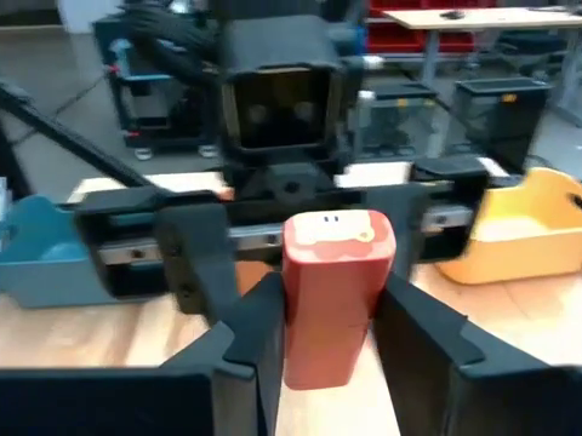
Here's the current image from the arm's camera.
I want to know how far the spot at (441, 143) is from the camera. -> 248.5 cm
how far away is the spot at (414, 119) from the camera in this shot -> 218.9 cm
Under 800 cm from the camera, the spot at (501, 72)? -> Yes
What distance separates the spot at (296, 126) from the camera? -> 17.6 cm
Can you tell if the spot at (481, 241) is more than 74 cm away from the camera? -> No
